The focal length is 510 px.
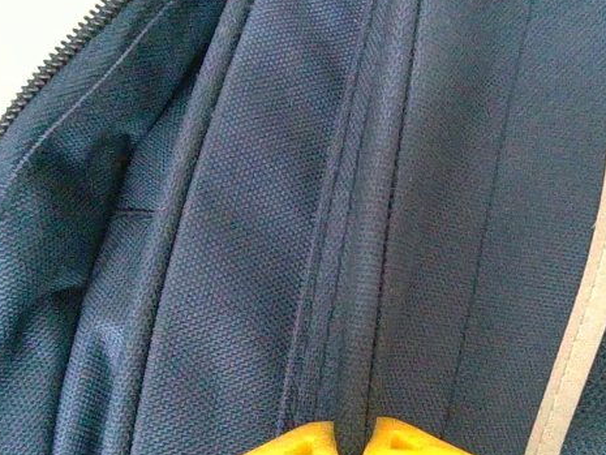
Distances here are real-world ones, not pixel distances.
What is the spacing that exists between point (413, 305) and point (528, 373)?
27mm

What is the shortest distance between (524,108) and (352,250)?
5.2cm

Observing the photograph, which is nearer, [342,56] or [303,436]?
[303,436]

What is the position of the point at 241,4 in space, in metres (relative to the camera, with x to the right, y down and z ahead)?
(-0.013, -0.047, 0.110)

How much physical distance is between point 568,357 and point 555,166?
3.8 centimetres

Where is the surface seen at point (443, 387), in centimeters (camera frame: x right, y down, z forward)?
(2.8, 3.2, 9.8)

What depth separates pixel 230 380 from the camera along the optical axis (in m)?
0.100

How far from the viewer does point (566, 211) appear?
0.320 feet

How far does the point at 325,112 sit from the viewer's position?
0.355 feet

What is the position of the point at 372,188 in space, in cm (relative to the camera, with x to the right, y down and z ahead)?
(1.1, -0.6, 8.0)

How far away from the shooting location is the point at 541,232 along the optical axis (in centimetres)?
9.9

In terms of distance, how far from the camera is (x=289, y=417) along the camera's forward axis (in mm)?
97

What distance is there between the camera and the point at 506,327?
98mm

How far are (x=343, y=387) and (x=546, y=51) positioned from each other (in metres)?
0.079

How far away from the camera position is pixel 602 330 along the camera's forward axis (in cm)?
9.3

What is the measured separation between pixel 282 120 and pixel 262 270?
0.031 m

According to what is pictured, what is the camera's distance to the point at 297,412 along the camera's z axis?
0.310ft

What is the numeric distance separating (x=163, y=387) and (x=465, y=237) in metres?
0.067

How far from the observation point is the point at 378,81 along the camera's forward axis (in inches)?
3.32

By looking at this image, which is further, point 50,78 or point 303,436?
point 50,78
